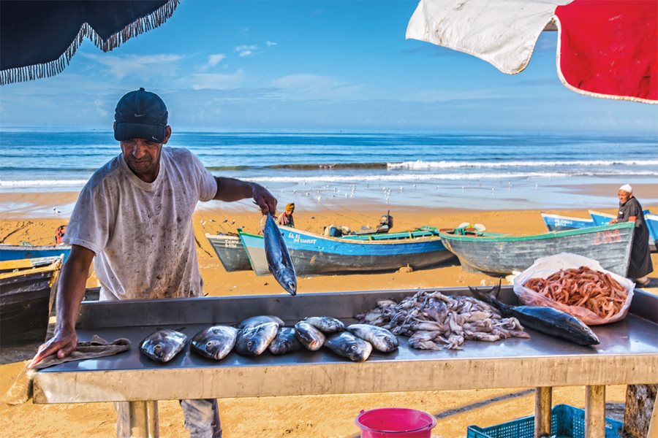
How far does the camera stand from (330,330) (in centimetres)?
335

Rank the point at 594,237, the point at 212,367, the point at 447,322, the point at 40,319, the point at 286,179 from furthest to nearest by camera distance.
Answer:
the point at 286,179, the point at 594,237, the point at 40,319, the point at 447,322, the point at 212,367

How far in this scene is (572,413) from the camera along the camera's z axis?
14.9 ft

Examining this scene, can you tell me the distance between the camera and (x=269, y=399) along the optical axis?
6.07 m

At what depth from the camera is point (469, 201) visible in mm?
22375

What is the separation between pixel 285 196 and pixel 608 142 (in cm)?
5333

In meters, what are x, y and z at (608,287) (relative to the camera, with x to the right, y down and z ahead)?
(1.72, 0.43, 3.92)

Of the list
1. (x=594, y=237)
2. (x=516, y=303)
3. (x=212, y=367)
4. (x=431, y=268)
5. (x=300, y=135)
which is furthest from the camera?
(x=300, y=135)

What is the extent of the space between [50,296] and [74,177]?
74.1 ft

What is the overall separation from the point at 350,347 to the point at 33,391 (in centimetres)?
145

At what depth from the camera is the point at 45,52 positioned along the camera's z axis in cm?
322

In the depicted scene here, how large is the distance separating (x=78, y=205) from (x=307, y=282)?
29.2ft

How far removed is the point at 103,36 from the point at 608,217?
40.6 ft

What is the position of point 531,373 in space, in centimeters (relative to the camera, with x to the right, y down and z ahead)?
(97, 74, 305)

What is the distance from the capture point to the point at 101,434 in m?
5.35

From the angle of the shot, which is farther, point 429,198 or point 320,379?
point 429,198

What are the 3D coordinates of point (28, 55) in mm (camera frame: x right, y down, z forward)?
(-1497, -815, 3178)

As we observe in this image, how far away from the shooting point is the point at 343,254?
12.2 metres

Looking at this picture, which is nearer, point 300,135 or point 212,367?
point 212,367

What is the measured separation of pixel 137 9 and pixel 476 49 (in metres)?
1.73

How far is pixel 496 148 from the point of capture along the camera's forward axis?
5269 cm

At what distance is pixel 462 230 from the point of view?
12.9 metres
